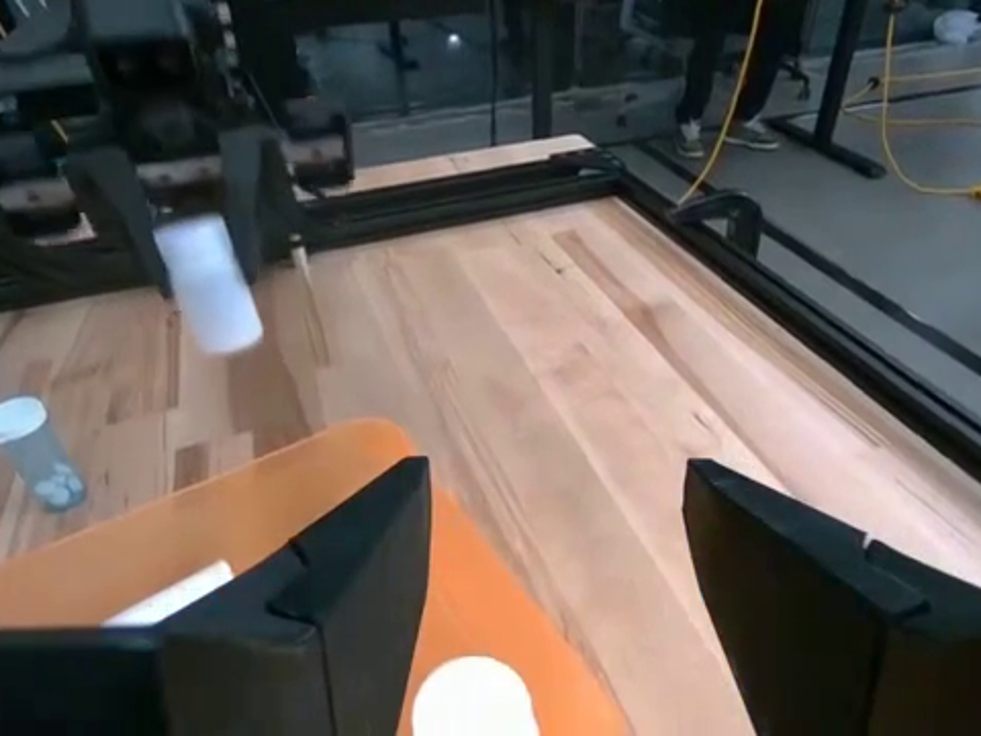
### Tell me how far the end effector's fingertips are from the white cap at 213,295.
About 25.3 centimetres.

